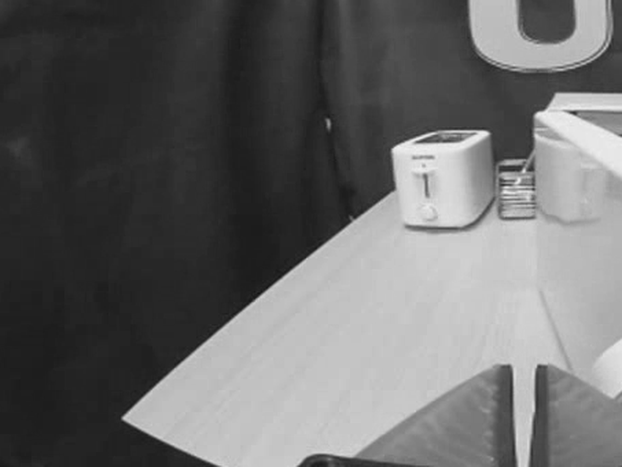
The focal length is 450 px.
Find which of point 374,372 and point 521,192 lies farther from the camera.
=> point 521,192
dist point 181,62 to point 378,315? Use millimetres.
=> 548
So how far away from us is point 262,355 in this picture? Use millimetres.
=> 443
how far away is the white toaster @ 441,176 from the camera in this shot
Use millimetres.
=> 608
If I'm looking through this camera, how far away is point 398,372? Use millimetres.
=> 369
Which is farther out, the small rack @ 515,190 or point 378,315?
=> small rack @ 515,190
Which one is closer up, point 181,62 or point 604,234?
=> point 604,234
